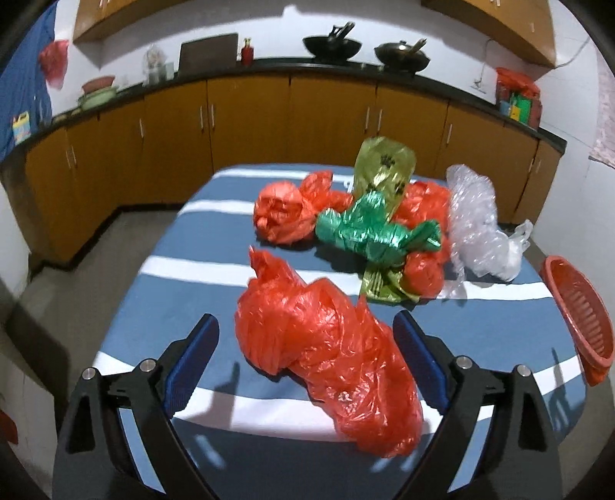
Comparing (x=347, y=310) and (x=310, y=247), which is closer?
(x=347, y=310)

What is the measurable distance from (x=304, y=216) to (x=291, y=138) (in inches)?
35.22

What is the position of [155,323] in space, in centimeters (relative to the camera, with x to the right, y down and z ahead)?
(-13.5, 6.6, 17.1)

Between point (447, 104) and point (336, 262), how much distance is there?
112.2 cm

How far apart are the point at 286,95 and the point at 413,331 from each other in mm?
1055

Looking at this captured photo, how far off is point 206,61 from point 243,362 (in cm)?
170.1

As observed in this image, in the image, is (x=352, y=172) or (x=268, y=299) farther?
(x=352, y=172)

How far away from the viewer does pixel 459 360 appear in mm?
66

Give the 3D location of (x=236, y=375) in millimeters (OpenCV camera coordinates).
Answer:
(-50, 90, 147)

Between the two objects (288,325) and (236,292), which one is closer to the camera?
(288,325)

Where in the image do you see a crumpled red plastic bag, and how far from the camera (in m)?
[327,358], 0.119 m

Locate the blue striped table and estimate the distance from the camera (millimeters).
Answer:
(185, 269), 226 millimeters

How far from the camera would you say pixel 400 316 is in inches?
3.95

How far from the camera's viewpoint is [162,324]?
0.172m

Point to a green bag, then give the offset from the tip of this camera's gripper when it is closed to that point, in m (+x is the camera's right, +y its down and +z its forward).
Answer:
(369, 231), offset (0.056, -0.051, 0.076)

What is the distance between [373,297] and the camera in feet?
0.663

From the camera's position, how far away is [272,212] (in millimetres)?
237

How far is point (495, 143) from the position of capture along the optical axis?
90.4 cm

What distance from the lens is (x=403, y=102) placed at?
0.858 meters

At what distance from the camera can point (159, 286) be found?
0.206 meters

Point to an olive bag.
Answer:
[384, 162]
